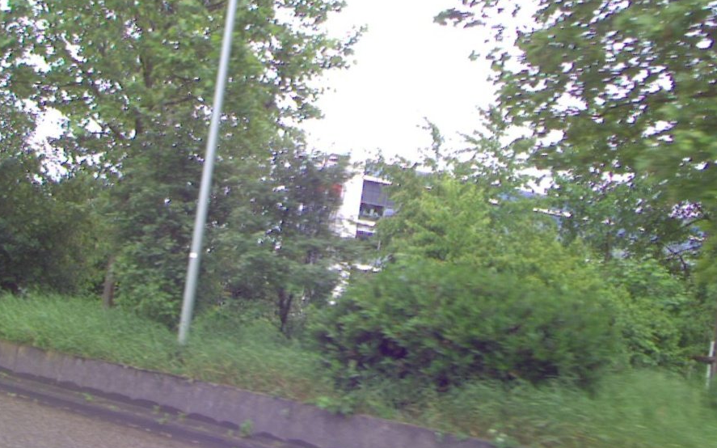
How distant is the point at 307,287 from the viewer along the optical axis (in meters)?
10.9

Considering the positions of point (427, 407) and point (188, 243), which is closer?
point (427, 407)

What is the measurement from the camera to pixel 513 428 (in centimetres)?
821

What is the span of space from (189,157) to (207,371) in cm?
317

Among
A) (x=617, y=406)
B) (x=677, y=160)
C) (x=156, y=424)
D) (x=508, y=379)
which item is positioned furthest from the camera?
(x=156, y=424)

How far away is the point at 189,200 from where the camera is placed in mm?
12150

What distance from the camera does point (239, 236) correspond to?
35.2ft

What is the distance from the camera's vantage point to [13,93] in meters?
15.2

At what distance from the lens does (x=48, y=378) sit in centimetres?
1127

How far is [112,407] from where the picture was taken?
33.4ft

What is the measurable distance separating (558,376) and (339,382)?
8.38 ft

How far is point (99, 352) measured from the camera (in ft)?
36.1

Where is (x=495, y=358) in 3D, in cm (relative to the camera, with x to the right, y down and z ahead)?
(143, 138, 855)

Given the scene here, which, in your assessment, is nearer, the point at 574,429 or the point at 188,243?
the point at 574,429

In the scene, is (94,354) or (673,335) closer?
(94,354)

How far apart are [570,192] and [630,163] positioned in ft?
66.9

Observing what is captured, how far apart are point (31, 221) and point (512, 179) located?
16.3 meters

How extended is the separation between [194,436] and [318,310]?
216cm

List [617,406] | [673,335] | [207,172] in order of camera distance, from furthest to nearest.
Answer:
1. [673,335]
2. [207,172]
3. [617,406]

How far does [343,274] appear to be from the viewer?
37.2 feet

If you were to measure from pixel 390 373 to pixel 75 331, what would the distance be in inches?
197

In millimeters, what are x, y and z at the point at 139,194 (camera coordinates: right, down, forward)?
(-3205, -414, 11487)

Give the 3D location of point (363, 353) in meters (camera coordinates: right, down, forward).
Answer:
(0.04, 1.48, 9.37)
